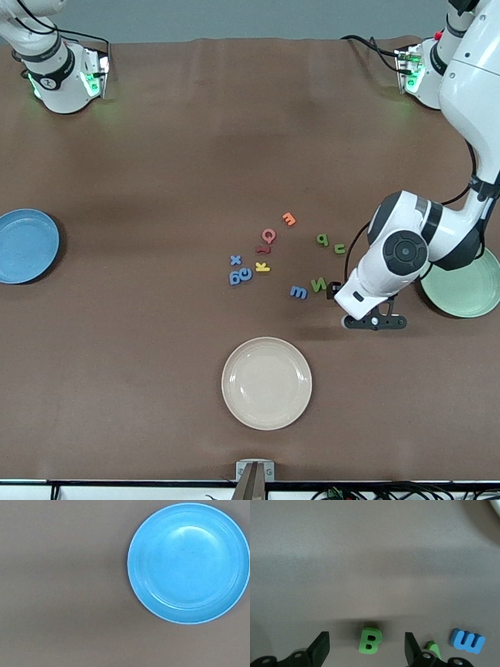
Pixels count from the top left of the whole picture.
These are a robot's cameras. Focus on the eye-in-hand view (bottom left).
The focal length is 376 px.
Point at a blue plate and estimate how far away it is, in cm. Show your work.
Location: (189, 564)
Opposite edges: (188, 503), (188, 623)
Apparent span = 623 - 503 = 120 px
Actual span ≈ 19.5 cm
Distance from the camera = focal length * actual span / apparent span = 376 * 19.5 / 120 = 61.1 cm
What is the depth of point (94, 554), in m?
0.620
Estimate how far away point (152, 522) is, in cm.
59.3
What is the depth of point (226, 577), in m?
0.615
